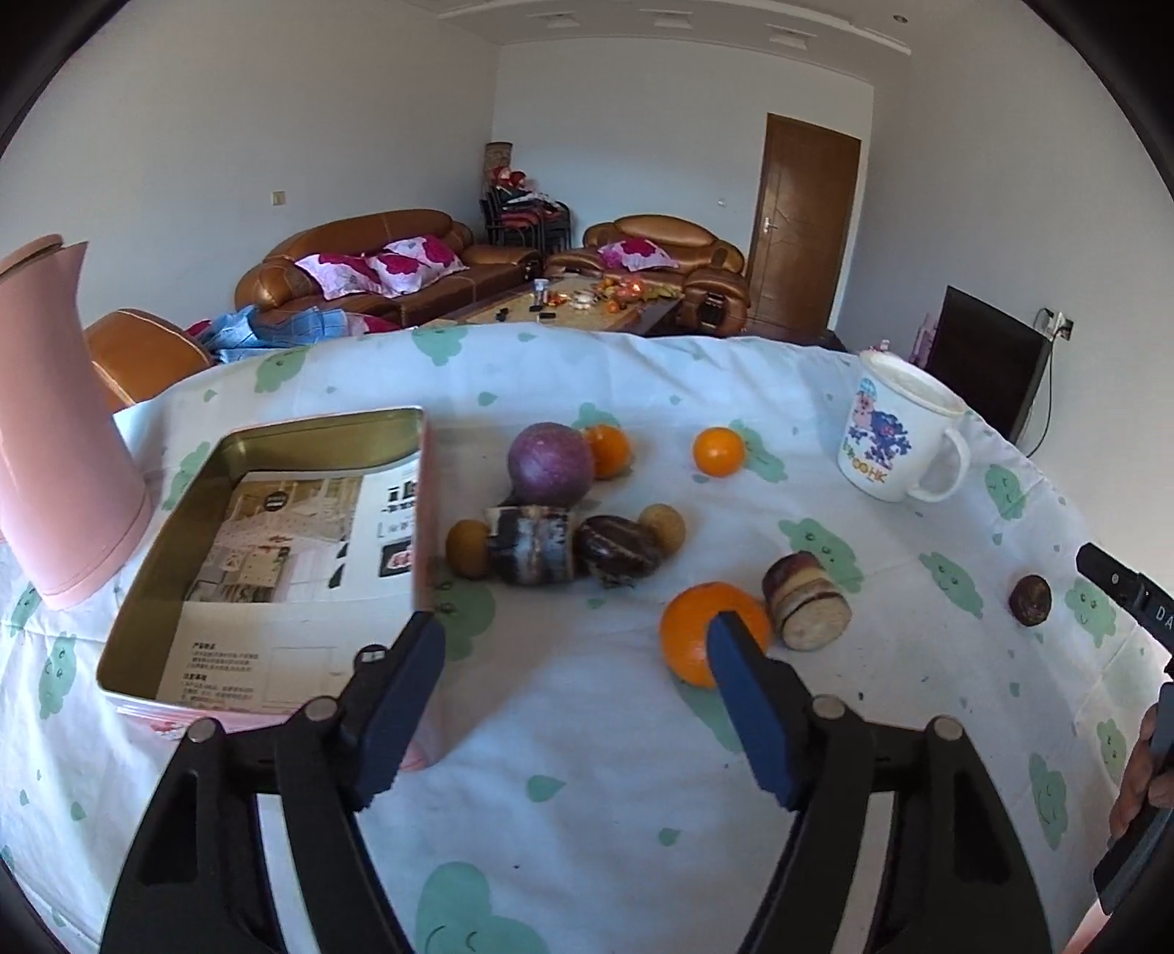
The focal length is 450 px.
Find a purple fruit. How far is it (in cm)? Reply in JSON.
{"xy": [552, 465], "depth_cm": 23.8}
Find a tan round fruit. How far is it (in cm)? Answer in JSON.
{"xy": [662, 518], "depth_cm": 23.6}
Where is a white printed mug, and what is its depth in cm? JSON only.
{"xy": [902, 412], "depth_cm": 25.6}
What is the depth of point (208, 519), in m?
0.211
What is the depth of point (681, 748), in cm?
15.7
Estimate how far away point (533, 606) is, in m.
0.211
